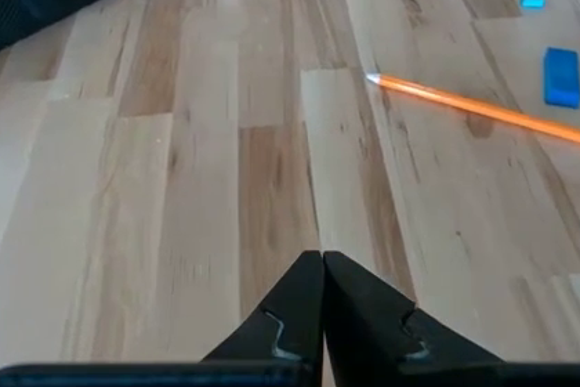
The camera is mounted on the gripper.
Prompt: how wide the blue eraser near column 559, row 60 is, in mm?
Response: Approx. 22 millimetres

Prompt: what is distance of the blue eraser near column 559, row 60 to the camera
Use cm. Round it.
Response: Approx. 31 centimetres

